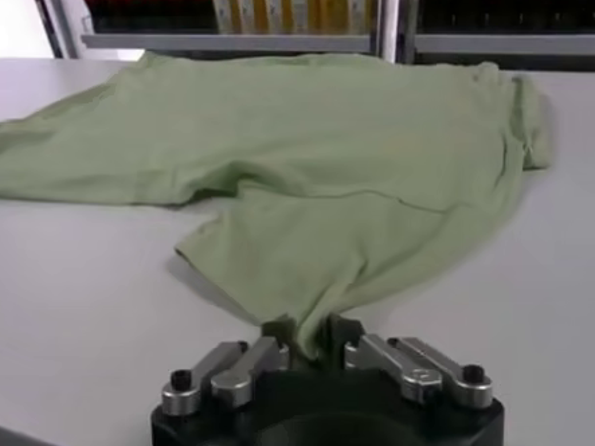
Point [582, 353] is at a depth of 20.9 cm.
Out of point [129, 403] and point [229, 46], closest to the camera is point [129, 403].
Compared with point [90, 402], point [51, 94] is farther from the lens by 43.5 cm.
